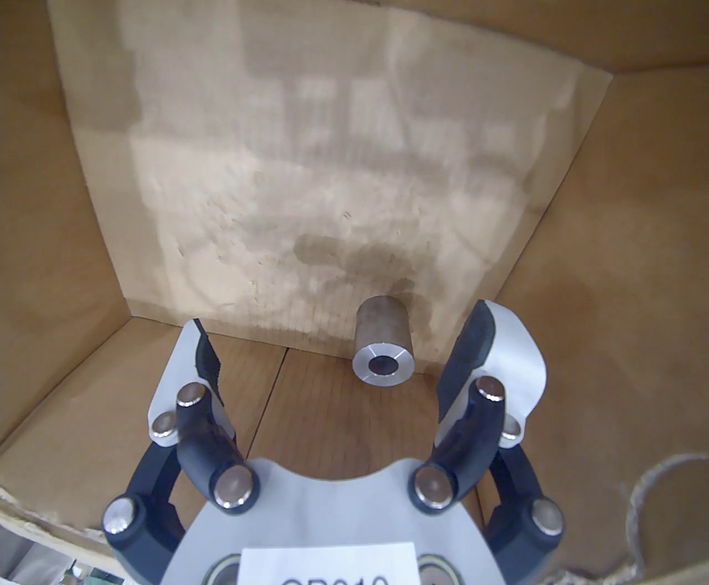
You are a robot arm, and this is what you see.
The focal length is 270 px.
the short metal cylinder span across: 3.7cm
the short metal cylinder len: 6.3cm
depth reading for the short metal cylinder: 16.9cm
